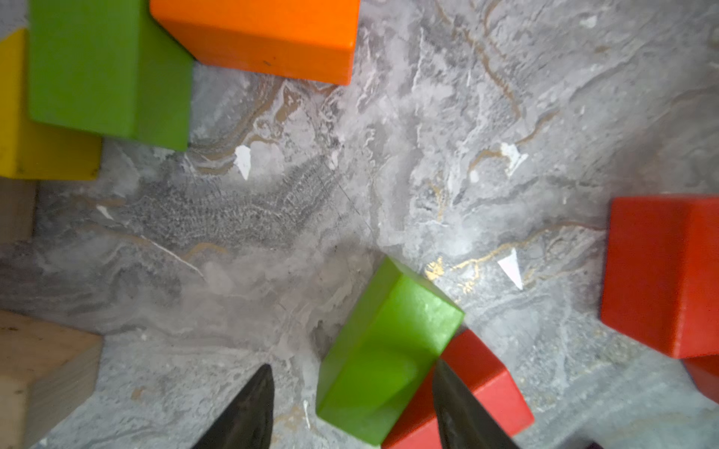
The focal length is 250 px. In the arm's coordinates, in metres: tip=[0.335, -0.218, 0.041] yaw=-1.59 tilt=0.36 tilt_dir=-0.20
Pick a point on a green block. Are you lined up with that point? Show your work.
Green block: pixel (111, 70)
Going straight down, the gripper lands at: (353, 371)
Error right in the picture ≈ -0.068 m
Error up in the picture ≈ 0.095 m
Picture right, in the arm's axes = (cos(yaw), sin(yaw)) = (cos(-1.59), sin(-1.59)) = (-0.019, -1.000)
Picture up, in the arm's axes = (-sin(yaw), cos(yaw)) = (1.000, -0.019)
Move = error right * picture right + error up * picture up = -0.068 * (-0.019, -1.000) + 0.095 * (1.000, -0.019) = (0.096, 0.066) m
Target = tip + move = (0.335, -0.218) + (0.096, 0.066) = (0.431, -0.152) m
Length of the move = sqrt(0.096^2 + 0.066^2) = 0.116 m
Lined up (within 0.02 m)? 0.116 >= 0.02, so no
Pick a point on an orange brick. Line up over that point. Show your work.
Orange brick: pixel (285, 38)
Going straight down, the gripper lands at: (353, 371)
Error right in the picture ≈ -0.019 m
Error up in the picture ≈ 0.105 m
Picture right, in the arm's axes = (cos(yaw), sin(yaw)) = (cos(-1.59), sin(-1.59)) = (-0.019, -1.000)
Picture up, in the arm's axes = (-sin(yaw), cos(yaw)) = (1.000, -0.019)
Move = error right * picture right + error up * picture up = -0.019 * (-0.019, -1.000) + 0.105 * (1.000, -0.019) = (0.105, 0.017) m
Target = tip + move = (0.335, -0.218) + (0.105, 0.017) = (0.440, -0.201) m
Length of the move = sqrt(0.105^2 + 0.017^2) = 0.106 m
Lined up to begin with (within 0.02 m)? 0.106 >= 0.02, so no
